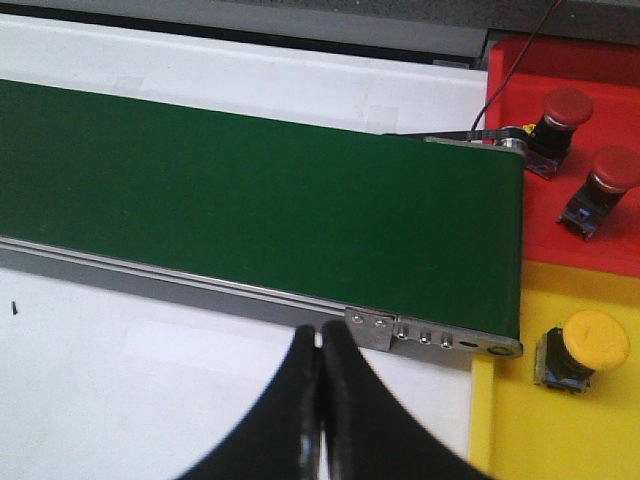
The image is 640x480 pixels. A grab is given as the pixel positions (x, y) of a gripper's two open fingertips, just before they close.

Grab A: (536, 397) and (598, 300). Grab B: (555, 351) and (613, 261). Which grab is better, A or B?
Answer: A

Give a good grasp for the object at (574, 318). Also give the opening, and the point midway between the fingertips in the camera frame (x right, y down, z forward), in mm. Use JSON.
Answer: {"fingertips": [[544, 316], [615, 392]], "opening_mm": 59, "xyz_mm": [170, 81, 323]}

